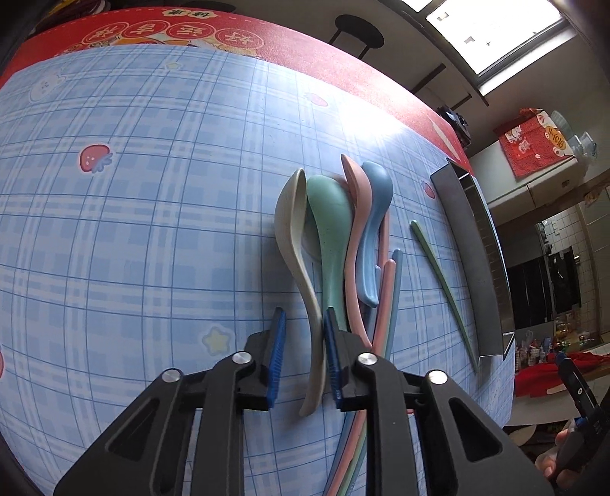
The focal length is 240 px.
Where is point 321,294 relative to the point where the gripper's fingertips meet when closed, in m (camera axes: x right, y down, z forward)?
(0.012, -0.009, 0.018)

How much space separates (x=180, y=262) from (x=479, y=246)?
0.309 metres

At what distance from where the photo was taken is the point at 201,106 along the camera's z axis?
147mm

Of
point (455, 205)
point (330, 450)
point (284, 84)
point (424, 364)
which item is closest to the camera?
point (330, 450)

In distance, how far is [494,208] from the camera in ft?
4.070

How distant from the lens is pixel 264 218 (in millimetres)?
145

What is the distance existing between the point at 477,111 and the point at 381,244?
1778mm

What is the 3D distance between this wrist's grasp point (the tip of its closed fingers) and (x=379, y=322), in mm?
60

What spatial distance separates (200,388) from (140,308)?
0.063 m

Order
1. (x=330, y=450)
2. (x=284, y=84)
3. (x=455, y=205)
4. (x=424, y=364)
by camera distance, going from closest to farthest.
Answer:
1. (x=330, y=450)
2. (x=424, y=364)
3. (x=284, y=84)
4. (x=455, y=205)

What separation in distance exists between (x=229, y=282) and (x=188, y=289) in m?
0.023

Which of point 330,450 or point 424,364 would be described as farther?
point 424,364

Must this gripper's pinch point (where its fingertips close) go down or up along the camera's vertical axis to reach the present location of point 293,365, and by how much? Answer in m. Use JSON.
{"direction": "down", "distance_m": 0.029}

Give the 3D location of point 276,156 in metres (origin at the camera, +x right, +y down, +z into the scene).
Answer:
(-0.020, -0.073, 0.165)

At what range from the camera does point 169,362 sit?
95 millimetres

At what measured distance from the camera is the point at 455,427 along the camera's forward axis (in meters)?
0.039

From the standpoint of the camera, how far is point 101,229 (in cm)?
9.4

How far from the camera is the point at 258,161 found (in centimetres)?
15.6

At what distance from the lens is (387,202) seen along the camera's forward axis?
0.632 ft

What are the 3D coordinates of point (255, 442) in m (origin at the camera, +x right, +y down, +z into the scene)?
(-0.027, 0.106, 0.098)

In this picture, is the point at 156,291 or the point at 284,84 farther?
the point at 284,84

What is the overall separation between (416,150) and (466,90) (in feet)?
4.591

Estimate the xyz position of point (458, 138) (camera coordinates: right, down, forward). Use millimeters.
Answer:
(807, -597, 910)

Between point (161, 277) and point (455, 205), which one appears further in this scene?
point (455, 205)

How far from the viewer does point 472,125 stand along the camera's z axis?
120.6 centimetres

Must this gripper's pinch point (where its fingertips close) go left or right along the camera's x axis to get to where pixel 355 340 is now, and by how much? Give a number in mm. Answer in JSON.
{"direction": "right", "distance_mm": 22}
